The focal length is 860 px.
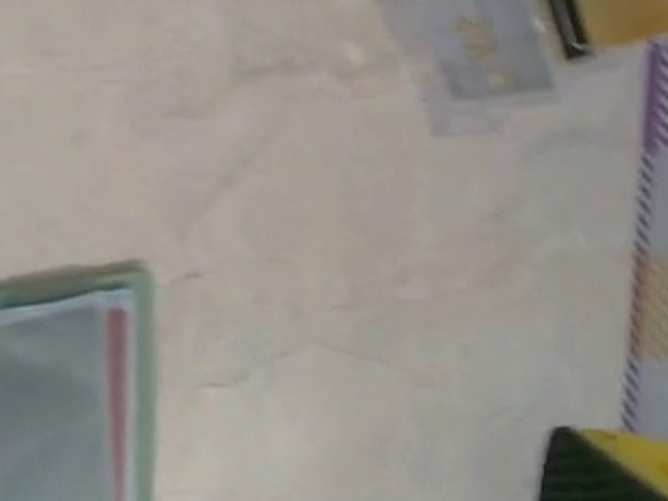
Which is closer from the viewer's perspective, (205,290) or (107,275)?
(107,275)

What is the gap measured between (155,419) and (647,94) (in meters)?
0.53

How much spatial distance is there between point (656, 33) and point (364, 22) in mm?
143

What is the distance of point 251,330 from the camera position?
356 millimetres

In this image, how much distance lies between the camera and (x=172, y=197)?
0.31m

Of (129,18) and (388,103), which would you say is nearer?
(129,18)

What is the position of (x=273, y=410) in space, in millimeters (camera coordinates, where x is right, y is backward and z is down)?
(-27, -375, 68)

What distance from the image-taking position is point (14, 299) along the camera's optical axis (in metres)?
0.26

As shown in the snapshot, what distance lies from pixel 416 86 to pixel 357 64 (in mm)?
51

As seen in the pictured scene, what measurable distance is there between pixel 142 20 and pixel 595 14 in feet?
0.77

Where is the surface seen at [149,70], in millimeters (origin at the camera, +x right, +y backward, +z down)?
(-65, -294, -64)

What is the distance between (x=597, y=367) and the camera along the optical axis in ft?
2.20

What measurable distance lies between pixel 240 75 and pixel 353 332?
5.61 inches

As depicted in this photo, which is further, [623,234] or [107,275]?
[623,234]

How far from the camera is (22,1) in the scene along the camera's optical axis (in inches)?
9.82

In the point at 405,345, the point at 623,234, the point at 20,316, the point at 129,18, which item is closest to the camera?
the point at 20,316

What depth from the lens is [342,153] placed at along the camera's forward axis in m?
0.39

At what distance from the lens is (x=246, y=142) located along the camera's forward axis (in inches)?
13.37

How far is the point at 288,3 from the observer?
349mm

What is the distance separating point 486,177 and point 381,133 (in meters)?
0.11

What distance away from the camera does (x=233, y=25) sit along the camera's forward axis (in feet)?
1.07

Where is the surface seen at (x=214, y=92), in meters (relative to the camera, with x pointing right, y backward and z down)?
(-0.046, -0.322, -0.060)

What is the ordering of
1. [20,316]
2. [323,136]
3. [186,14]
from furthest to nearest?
[323,136] → [186,14] → [20,316]
